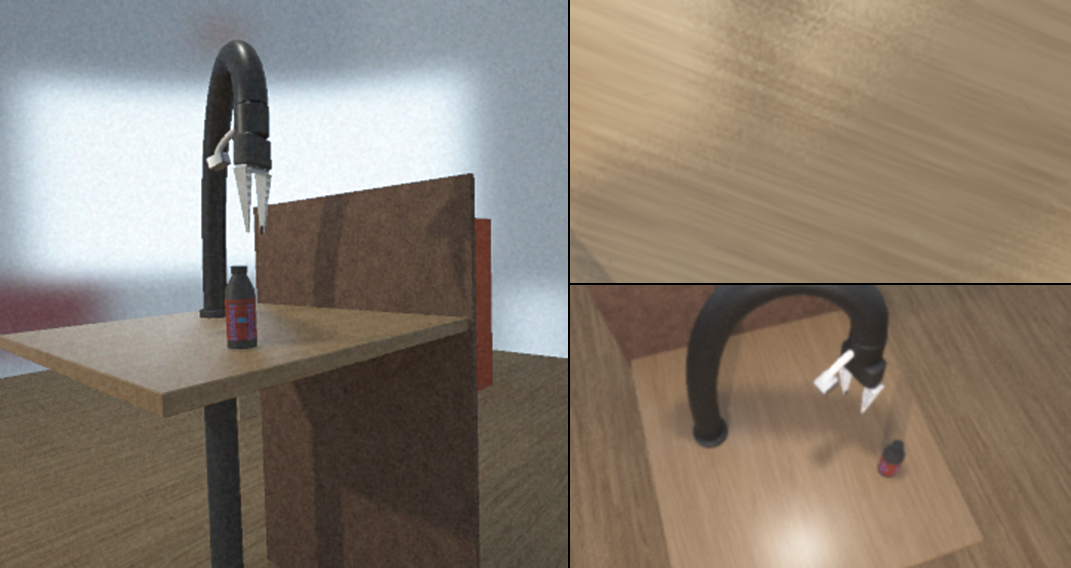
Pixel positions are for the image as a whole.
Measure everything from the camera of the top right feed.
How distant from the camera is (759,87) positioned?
348 mm

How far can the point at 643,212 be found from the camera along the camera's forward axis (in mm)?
360

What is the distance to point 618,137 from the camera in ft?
1.149

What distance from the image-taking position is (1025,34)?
348mm

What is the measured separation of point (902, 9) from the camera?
0.342 metres
